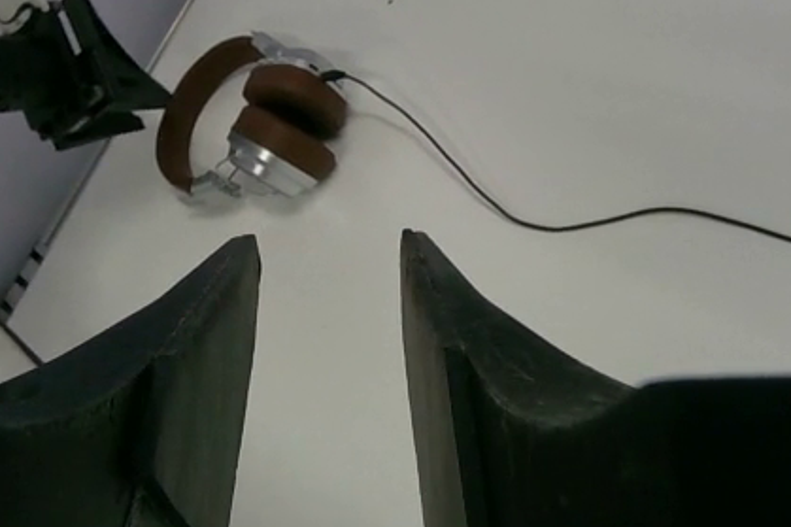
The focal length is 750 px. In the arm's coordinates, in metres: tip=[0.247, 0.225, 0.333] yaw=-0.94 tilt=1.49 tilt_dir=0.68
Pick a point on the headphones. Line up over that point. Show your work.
Headphones: at (295, 110)
Spot straight below the gripper: (682, 491)
Gap right in the picture ≈ -0.199 m
Gap up in the picture ≈ 0.277 m
Picture right, in the arm's axes = (cos(yaw), sin(yaw)) = (cos(-0.94), sin(-0.94)) = (0.590, -0.808)
Picture up, in the arm's axes = (-sin(yaw), cos(yaw)) = (0.808, 0.590)
Move = gap right × picture right + gap up × picture up = -0.199 × (0.590, -0.808) + 0.277 × (0.808, 0.590) = (0.106, 0.324) m
Goal = tip + move = (0.247, 0.225) + (0.106, 0.324) = (0.353, 0.549) m
Distance to move = √(0.106² + 0.324²) = 0.341 m
Lined up already (within 0.02 m)? 0.341 ≥ 0.02, so no
